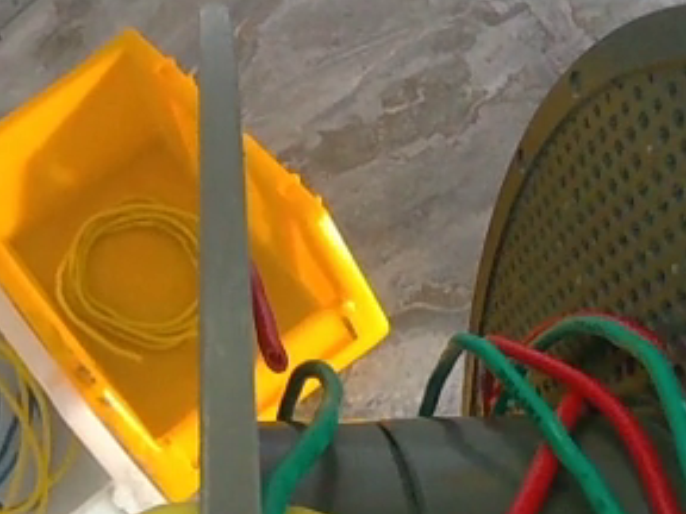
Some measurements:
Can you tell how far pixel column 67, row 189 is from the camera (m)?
0.470
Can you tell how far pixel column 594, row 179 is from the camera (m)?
0.158
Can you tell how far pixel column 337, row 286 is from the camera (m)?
0.403
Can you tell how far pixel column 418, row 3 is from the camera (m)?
0.523
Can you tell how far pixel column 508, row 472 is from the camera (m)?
0.131
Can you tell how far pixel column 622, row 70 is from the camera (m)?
0.147
